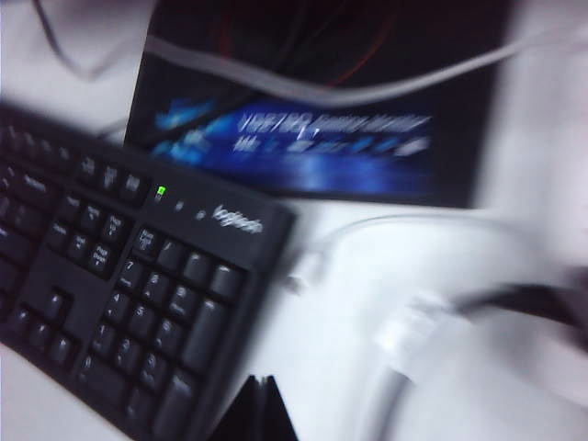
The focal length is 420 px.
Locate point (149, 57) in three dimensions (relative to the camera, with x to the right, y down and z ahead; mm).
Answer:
(-113, -122, 316)

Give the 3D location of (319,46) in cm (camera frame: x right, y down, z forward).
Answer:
(1.2, -10.6, 25.7)

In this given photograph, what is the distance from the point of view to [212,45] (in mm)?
290

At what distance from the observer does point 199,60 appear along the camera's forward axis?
291 mm

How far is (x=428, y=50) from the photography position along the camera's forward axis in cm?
24.0

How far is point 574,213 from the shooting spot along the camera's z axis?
0.19 m

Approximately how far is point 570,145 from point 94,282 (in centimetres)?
26.4

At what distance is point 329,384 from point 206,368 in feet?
0.20

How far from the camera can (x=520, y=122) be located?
216 mm

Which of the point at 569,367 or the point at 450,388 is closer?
the point at 569,367

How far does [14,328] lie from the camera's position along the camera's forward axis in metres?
0.26

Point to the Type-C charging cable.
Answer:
(307, 266)

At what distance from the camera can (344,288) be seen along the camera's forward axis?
0.22 meters

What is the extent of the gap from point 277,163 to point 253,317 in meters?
0.09

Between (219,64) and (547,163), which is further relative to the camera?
(219,64)

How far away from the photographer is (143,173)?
250 millimetres

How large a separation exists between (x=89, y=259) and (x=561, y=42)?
11.44 inches

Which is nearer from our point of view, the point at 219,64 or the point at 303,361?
the point at 303,361
